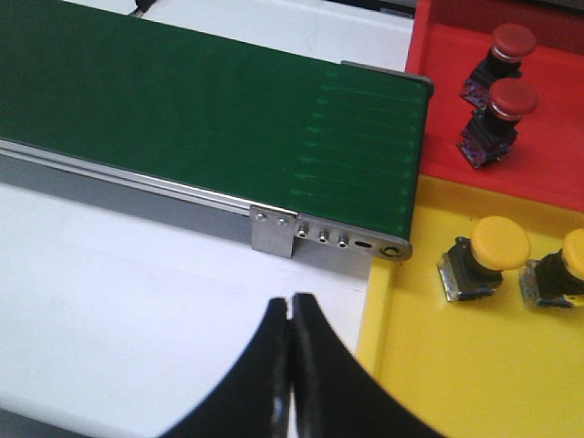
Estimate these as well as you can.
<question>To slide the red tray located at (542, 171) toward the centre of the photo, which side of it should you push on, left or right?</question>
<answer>Right.</answer>
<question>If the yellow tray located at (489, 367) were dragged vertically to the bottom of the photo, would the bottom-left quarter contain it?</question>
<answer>No.</answer>
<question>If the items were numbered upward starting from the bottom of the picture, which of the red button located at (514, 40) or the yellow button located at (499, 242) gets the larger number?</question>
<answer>The red button.</answer>
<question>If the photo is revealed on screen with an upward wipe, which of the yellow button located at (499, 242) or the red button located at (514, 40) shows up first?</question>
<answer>The yellow button.</answer>
